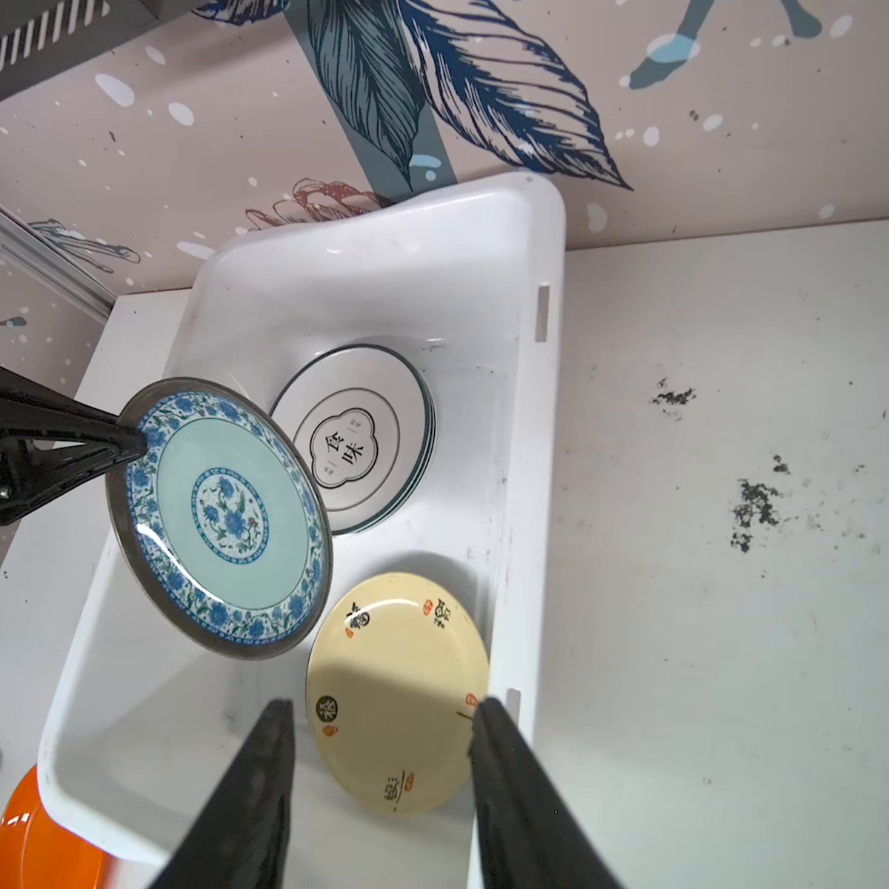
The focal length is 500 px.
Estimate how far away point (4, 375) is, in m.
0.261
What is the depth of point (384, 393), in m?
0.472
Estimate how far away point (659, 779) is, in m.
0.306
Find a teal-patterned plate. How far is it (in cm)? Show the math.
Location: (214, 504)
Edges: (147, 387), (288, 648)
Apparent span = √((288 - 147)² + (648 - 387)²) = 297 px
Physical span ≈ 15.8 cm
Depth = focal length × physical span / apparent span = 500 × 15.8 / 297 = 26.6 cm
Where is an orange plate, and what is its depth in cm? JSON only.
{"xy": [41, 856], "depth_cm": 47.1}
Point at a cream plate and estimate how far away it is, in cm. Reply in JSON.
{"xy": [396, 677], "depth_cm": 38.3}
